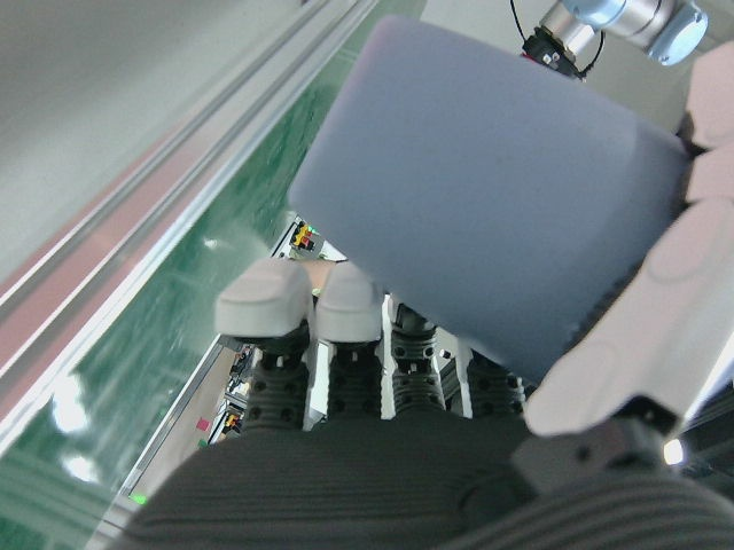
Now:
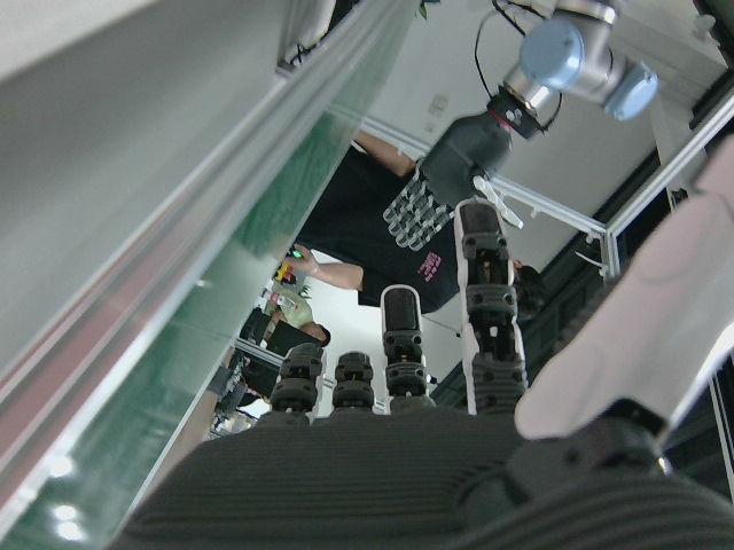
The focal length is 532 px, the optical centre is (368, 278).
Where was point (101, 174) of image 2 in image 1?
[123, 103]
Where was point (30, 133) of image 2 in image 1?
[50, 46]
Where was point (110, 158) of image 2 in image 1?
[132, 87]
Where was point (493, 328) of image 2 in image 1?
moved
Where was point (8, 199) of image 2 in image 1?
[28, 116]
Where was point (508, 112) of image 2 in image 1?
[545, 55]
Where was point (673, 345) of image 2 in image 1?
moved
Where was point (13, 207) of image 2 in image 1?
[32, 126]
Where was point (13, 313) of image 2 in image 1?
[32, 240]
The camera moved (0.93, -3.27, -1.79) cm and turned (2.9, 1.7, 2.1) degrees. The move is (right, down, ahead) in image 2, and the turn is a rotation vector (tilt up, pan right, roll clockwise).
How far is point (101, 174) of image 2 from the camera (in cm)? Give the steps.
In image 1: (123, 103)
Lens distortion: small
With the camera's turn undone = (123, 103) rotated by (-2.9, -1.7, -2.1) degrees = (102, 139)
Shift in y = 139 − 174 = -35 px
Pixels from centre = 139 − 278 = -139 px
Depth = (focal length × move down − pixels from centre × move ahead) / shift = (532 × (-3.27) − (-139) × (-1.79)) / (-35) = (-1739.64 − 248.81) / (-35) = -1988.45 / (-35) = 56.8 cm
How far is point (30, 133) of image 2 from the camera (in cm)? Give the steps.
In image 1: (50, 46)
Lens distortion: small
With the camera's turn undone = (50, 46) rotated by (-2.9, -1.7, -2.1) degrees = (27, 85)
Shift in y = 85 − 133 = -48 px
Pixels from centre = 85 − 278 = -193 px
Depth = (focal length × move down − pixels from centre × move ahead) / shift = (532 × (-3.27) − (-193) × (-1.79)) / (-48) = (-1739.64 − 345.47) / (-48) = -2085.11 / (-48) = 43.4 cm
